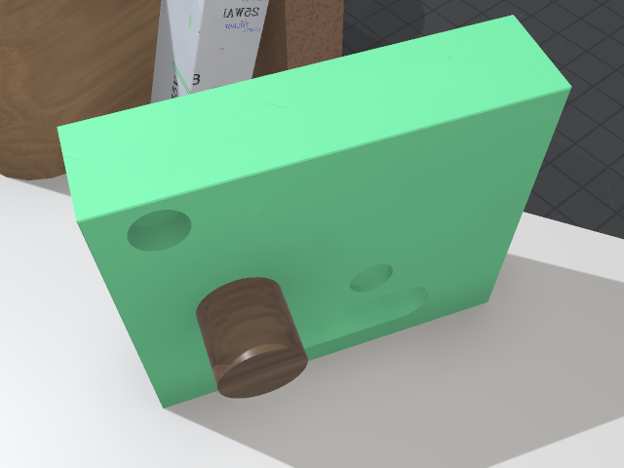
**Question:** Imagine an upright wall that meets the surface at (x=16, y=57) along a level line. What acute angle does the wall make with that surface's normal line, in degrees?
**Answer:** 90

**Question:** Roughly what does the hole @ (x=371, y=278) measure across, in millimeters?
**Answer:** 21

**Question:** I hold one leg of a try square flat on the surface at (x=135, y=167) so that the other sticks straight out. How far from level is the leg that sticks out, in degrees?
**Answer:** 90

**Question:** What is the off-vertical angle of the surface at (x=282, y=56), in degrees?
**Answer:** 0

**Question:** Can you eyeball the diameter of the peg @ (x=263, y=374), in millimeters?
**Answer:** 37

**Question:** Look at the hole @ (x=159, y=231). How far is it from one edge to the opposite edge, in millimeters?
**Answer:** 22

